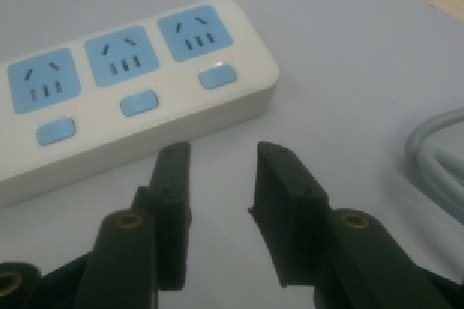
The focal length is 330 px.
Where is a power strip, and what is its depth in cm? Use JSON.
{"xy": [65, 111], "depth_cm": 16.0}
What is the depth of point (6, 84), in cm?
16.7
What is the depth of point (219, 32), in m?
0.18
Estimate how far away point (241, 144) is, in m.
0.18
